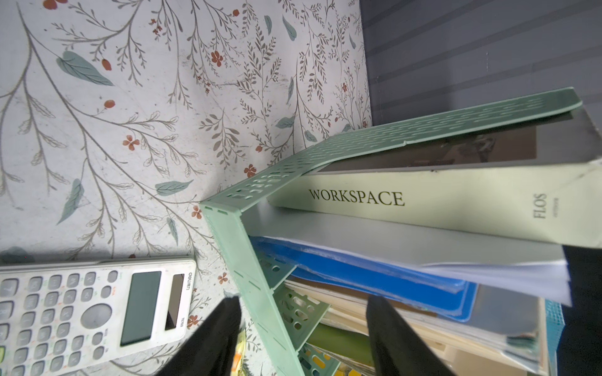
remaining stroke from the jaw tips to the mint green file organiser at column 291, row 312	0.111 m
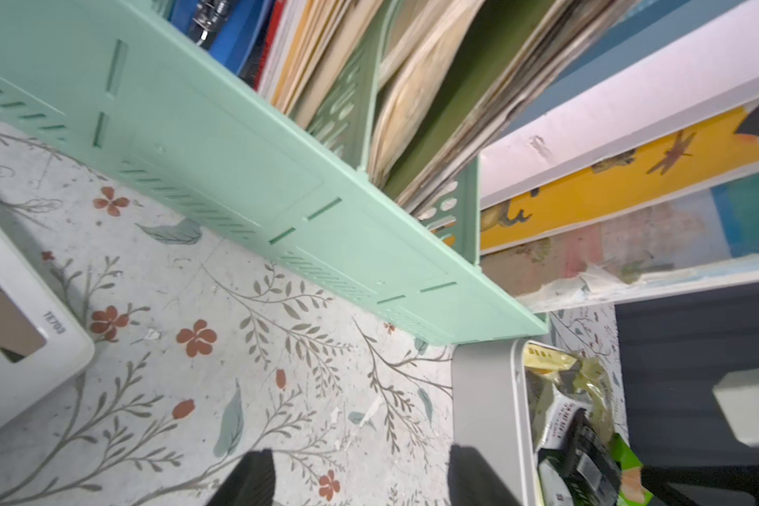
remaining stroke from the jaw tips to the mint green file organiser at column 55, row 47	0.058 m
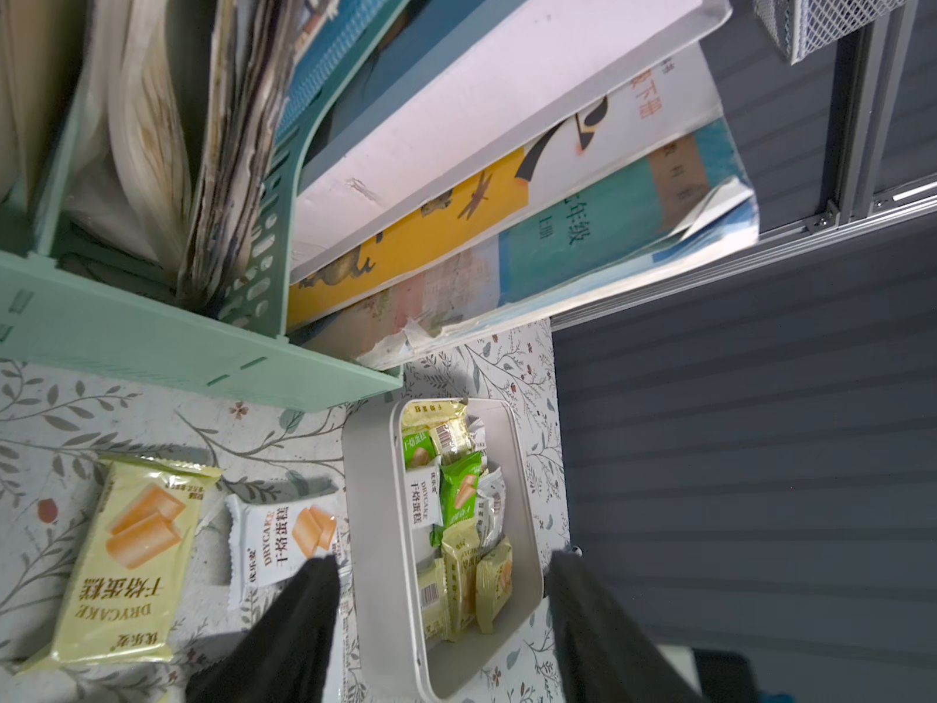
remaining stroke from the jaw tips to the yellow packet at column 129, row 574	0.052 m
